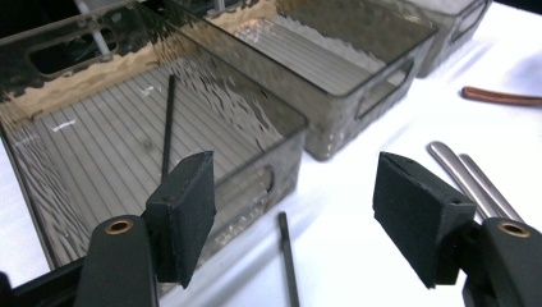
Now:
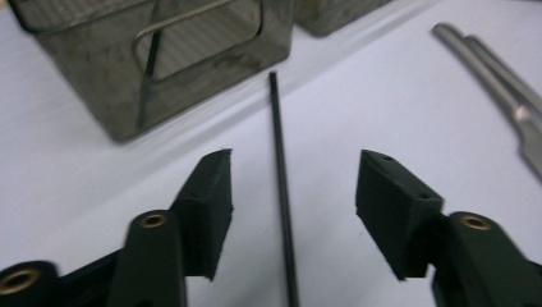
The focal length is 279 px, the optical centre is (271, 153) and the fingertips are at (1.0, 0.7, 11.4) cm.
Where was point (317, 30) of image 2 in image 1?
[320, 154]
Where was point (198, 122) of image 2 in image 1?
[213, 279]
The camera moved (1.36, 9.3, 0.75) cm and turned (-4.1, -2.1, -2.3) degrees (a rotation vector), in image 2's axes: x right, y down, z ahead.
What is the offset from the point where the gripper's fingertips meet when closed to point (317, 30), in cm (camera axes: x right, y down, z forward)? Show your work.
Same point in image 1: (320, 154)
Lens distortion: small
Corrected for the turn = (320, 154) rotated by (4.1, 2.1, 2.3) degrees = (331, 136)
Shift in y = 136 - 30 = 106 px
Pixels from centre = 136 - 153 = -17 px
Depth = (focal length × move down - pixels from centre × move ahead) / shift = (279 × 9.3 - (-17) × 0.75) / 106 = (2594.7 - (-12.75)) / 106 = 2607.45 / 106 = 24.6 cm
Right of the camera = (x - centre x) × depth / focal length = (317 - 271) × 24.6 / 279 = 4.1 cm
Down from the camera = (y - centre y) × depth / focal length = (30 - 153) × 24.6 / 279 = -10.8 cm
From the fingertips = (right, down, depth) - fingertips = (4.1, -10.8, 24.6) - (1.0, 0.7, 11.4) = (3.1, -11.5, 13.2) cm
Would the fingertips close on that exact spot? no
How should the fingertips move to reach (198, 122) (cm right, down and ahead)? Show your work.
Same point in image 1: (213, 279)
Lens distortion: small
Corrected for the turn = (213, 279) rotated by (4.1, 2.1, 2.3) degrees = (221, 253)
Shift in y = 253 - 122 = 131 px
Pixels from centre = 253 - 153 = 100 px
Depth = (focal length × move down - pixels from centre × move ahead) / shift = (279 × 9.3 - 100 × 0.75) / 131 = (2594.7 - 75) / 131 = 2519.7 / 131 = 19.2 cm
Right of the camera = (x - centre x) × depth / focal length = (198 - 271) × 19.2 / 279 = -5.0 cm
Down from the camera = (y - centre y) × depth / focal length = (122 - 153) × 19.2 / 279 = -2.1 cm
From the fingertips = (right, down, depth) - fingertips = (-5.0, -2.1, 19.2) - (1.0, 0.7, 11.4) = (-6.0, -2.8, 7.8) cm
Would the fingertips close on that exact spot? no
